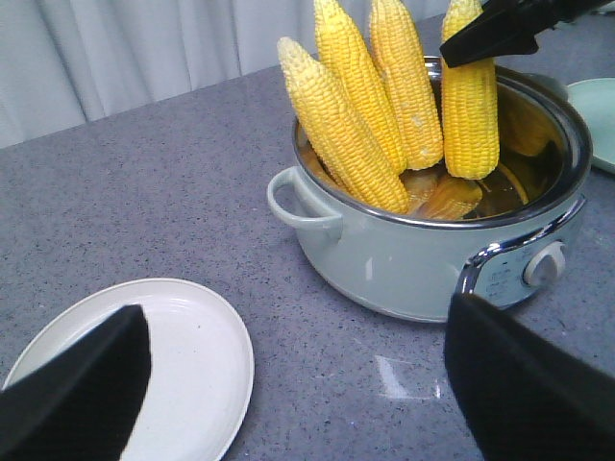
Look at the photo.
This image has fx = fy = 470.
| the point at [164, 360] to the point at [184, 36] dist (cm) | 47 |
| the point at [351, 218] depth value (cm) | 35 |
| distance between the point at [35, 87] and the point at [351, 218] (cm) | 51 |
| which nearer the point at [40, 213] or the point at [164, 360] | point at [164, 360] |
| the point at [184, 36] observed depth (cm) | 68 |
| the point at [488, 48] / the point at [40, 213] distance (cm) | 50 |
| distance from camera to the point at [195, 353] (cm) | 40 |
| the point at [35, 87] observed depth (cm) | 63 |
